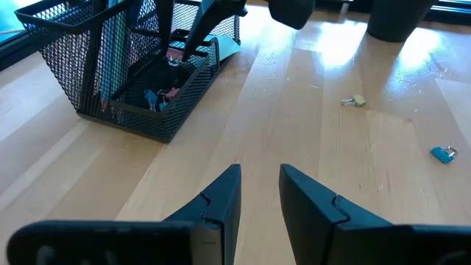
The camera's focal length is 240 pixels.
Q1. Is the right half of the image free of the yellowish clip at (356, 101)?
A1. No

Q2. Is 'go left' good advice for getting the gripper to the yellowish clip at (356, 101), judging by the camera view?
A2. No

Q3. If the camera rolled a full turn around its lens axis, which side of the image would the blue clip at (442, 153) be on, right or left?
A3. Right

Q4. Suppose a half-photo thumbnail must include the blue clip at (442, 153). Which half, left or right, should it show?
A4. Right

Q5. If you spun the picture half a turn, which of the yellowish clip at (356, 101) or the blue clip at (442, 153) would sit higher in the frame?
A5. The blue clip

